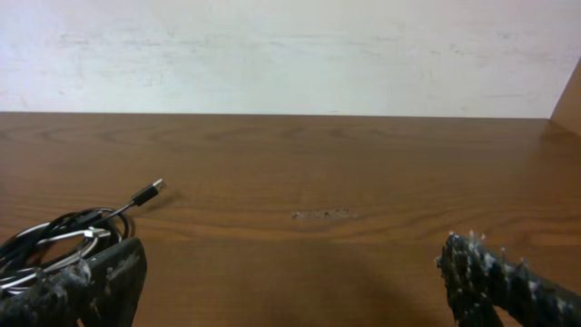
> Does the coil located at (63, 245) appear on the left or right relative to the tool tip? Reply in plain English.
Left for the coil located at (63, 245).
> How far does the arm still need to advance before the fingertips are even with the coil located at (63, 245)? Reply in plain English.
17.2 cm or so.
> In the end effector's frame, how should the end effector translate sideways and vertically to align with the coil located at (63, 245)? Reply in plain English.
It's 24.1 cm to the left and 13.9 cm down.
